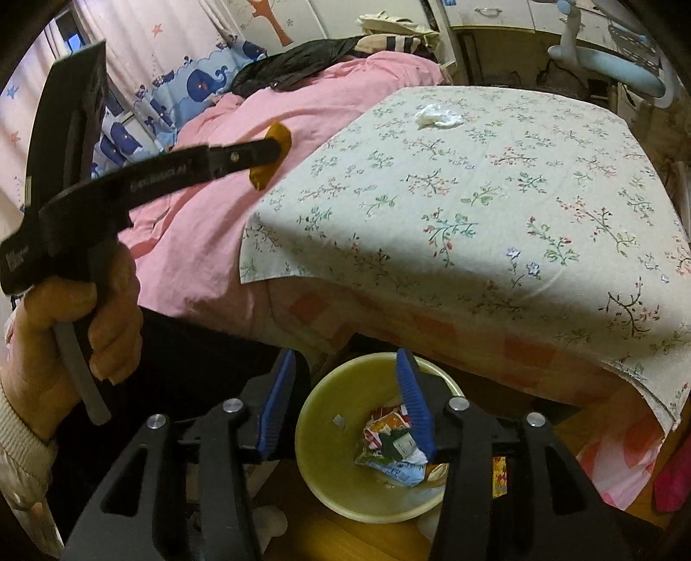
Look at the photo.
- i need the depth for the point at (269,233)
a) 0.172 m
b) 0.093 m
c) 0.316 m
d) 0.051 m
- c
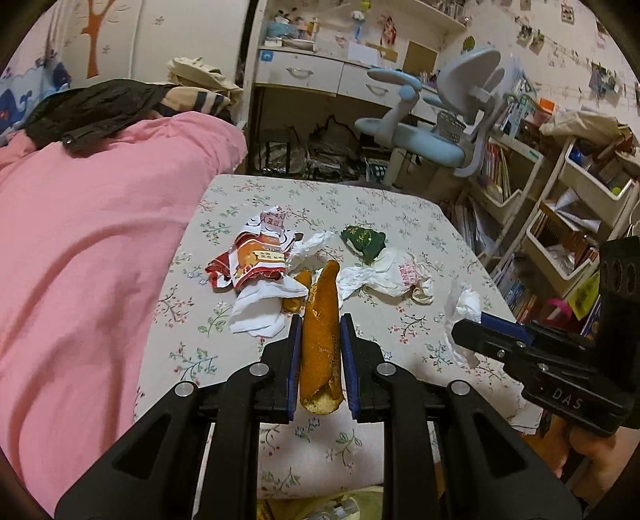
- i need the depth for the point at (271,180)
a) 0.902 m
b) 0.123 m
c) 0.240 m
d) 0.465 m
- d
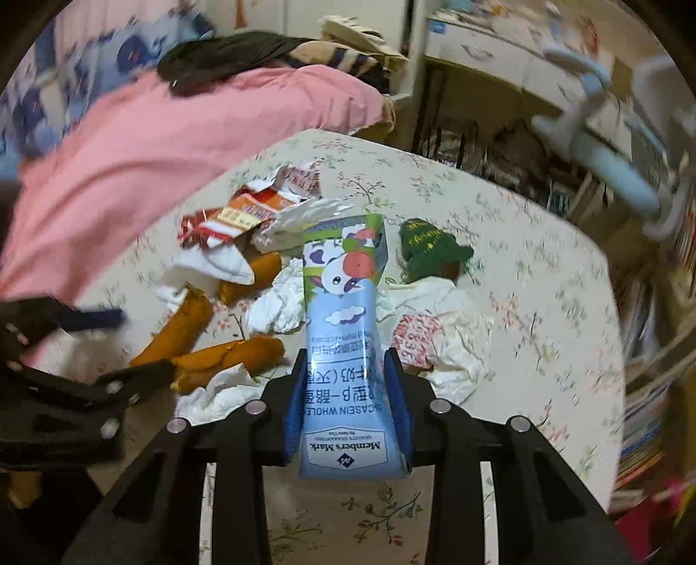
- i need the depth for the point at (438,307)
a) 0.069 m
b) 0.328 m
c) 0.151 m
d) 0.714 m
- c
